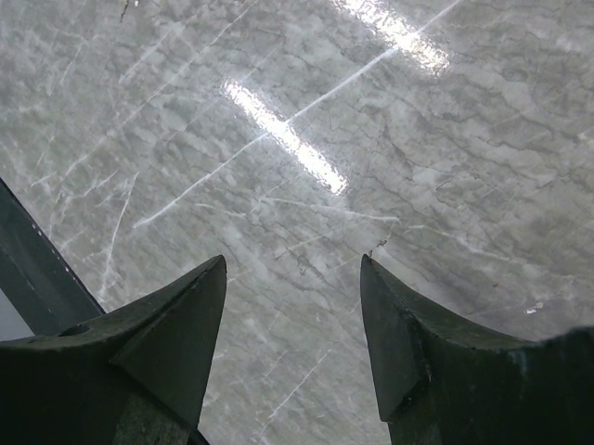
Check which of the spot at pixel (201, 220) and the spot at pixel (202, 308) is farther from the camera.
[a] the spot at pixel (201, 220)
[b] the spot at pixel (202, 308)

[a] the spot at pixel (201, 220)

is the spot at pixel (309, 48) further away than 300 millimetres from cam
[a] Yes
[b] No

[b] No

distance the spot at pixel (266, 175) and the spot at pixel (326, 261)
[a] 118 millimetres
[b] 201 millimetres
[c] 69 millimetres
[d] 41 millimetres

[c] 69 millimetres

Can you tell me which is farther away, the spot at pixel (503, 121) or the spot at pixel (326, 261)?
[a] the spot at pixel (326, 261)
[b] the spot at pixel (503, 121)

[a] the spot at pixel (326, 261)

